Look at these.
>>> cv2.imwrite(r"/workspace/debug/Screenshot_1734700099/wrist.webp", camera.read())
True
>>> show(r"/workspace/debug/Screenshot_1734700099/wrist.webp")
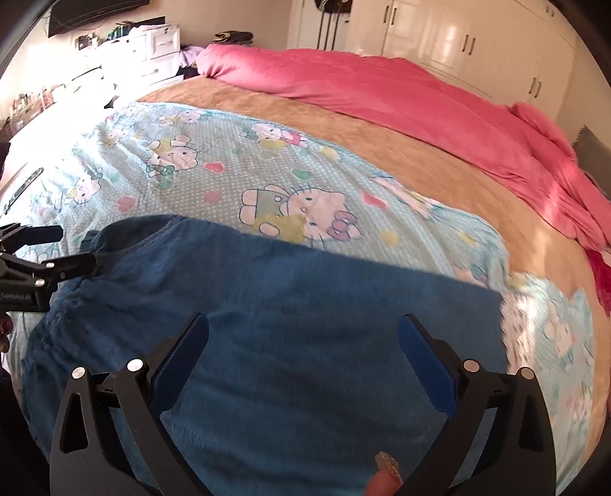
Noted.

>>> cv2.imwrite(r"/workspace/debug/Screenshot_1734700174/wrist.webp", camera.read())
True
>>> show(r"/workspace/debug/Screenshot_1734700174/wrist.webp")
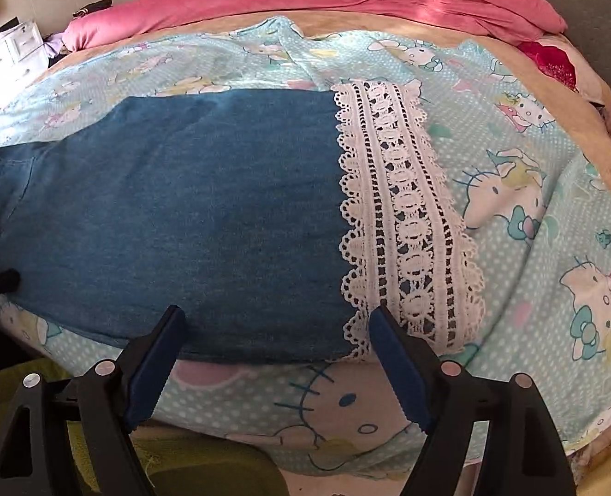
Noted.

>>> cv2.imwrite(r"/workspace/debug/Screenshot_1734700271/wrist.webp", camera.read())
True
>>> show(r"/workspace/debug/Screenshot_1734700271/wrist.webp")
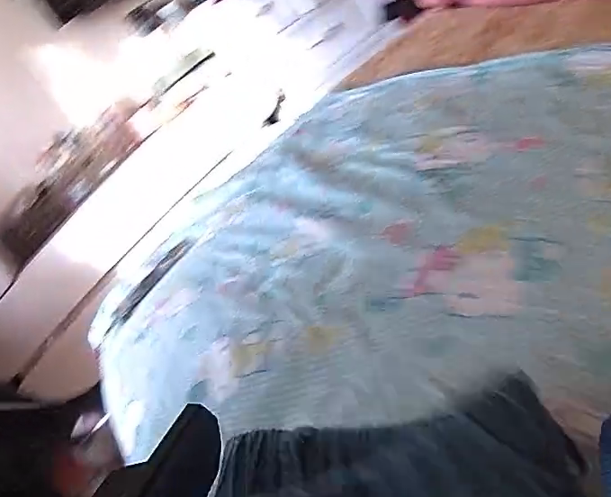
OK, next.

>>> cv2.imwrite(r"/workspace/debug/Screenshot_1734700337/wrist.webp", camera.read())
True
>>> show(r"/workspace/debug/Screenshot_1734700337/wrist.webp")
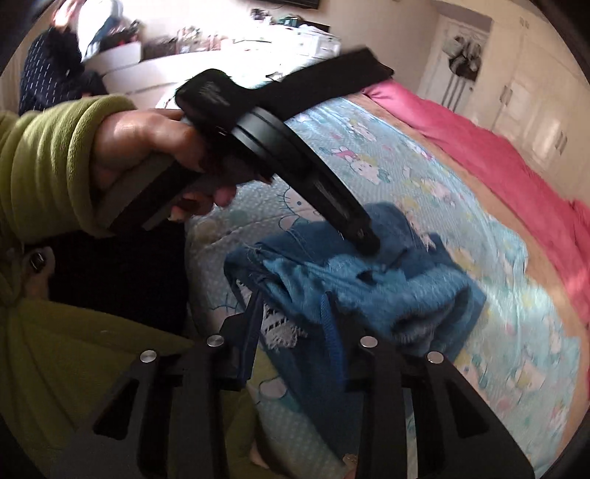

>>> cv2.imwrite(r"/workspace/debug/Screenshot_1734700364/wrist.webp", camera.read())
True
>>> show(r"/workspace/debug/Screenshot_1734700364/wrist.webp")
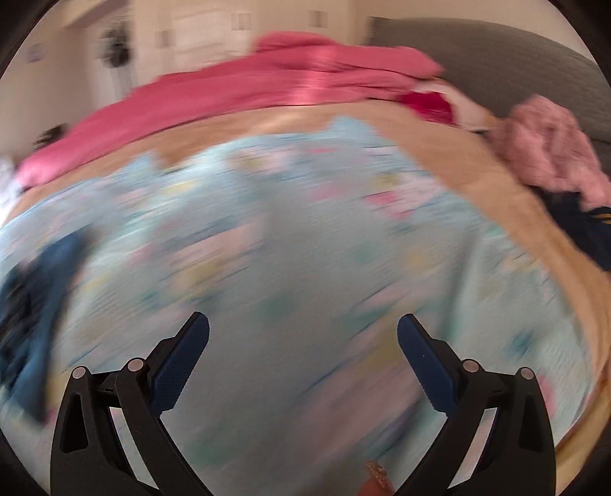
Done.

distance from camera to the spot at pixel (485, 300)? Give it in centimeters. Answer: 13.1 centimetres.
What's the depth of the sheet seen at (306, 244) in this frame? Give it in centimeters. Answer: Maybe 18.4 centimetres.
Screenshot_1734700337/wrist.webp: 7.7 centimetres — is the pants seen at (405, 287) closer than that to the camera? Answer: No
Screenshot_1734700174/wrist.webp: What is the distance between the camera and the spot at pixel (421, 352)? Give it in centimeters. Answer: 8.3 centimetres.
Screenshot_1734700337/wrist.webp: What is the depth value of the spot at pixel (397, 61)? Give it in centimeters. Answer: It's roughly 194.5 centimetres from the lens.
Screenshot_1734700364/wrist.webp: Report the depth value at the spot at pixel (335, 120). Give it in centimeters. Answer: 39.8 centimetres.
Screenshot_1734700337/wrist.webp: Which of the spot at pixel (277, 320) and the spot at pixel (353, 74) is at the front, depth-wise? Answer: The spot at pixel (353, 74) is the nearer one.
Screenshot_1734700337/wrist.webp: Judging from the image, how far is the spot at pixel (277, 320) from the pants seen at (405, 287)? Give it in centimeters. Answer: About 9.5 centimetres.
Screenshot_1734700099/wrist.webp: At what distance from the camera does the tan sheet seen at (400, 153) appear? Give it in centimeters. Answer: Close to 38.2 centimetres.
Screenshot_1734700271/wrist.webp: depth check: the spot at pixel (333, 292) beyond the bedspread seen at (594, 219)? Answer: Yes
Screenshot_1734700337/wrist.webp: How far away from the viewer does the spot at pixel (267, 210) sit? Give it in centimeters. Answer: Looks like 24.9 centimetres.
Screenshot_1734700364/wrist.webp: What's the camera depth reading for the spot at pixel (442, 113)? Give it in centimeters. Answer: Depth: 54.5 centimetres.
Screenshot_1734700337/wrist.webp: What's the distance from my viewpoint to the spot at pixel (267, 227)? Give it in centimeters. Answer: Roughly 23.4 centimetres from the viewpoint.
